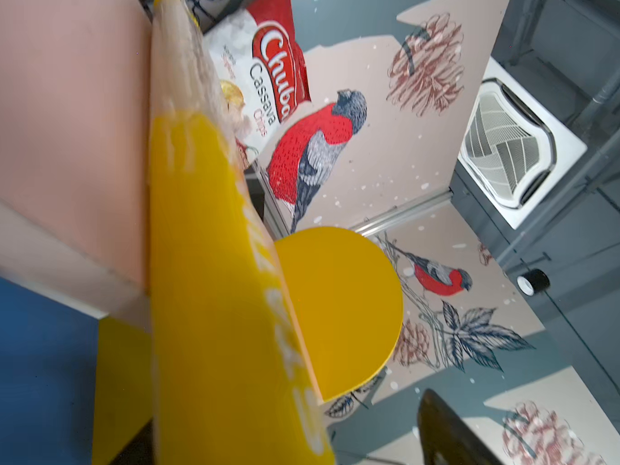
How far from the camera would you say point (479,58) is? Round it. Estimated at 25 inches.
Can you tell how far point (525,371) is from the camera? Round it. 29 inches.
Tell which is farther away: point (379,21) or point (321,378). That's point (379,21).
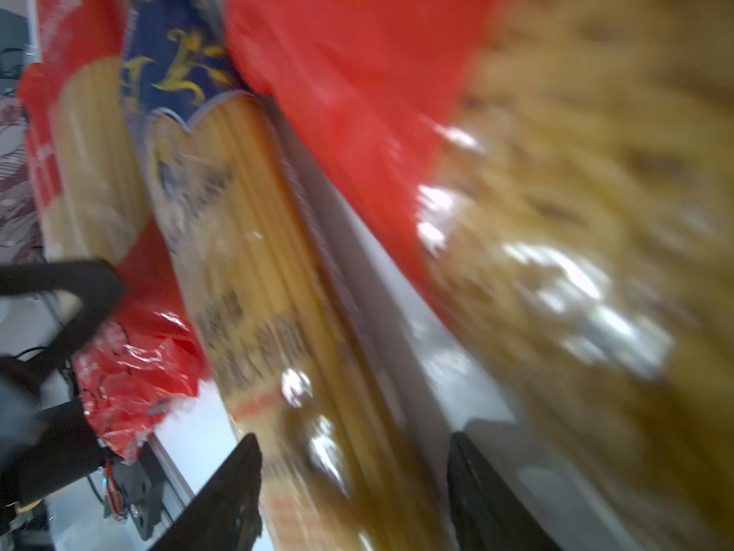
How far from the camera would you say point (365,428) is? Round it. Estimated at 4 inches.
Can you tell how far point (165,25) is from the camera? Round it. 4 inches.
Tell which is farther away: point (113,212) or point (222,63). That's point (113,212).
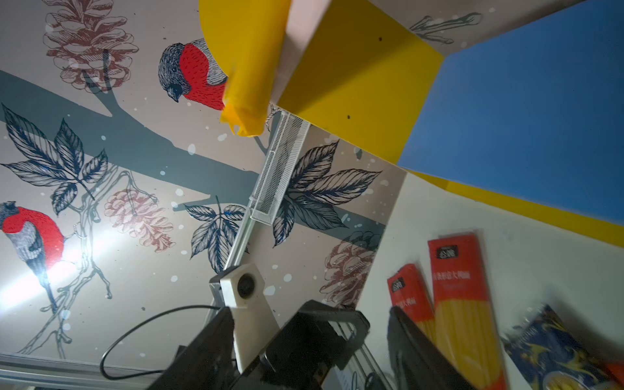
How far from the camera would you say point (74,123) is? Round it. Estimated at 18 inches.
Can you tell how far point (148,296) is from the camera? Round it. 22 inches.
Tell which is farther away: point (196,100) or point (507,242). That's point (196,100).
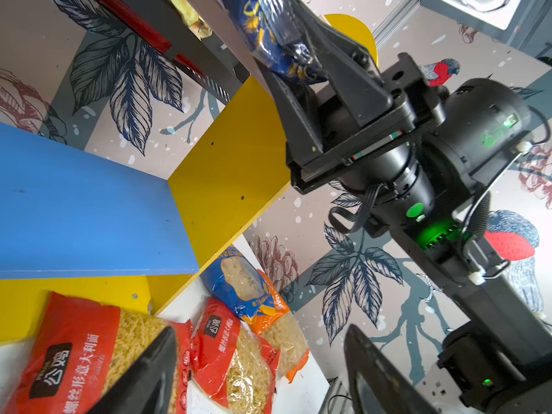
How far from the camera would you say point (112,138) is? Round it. Estimated at 22 inches.
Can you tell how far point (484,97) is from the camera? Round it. 7 inches.
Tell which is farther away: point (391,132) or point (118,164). That's point (118,164).
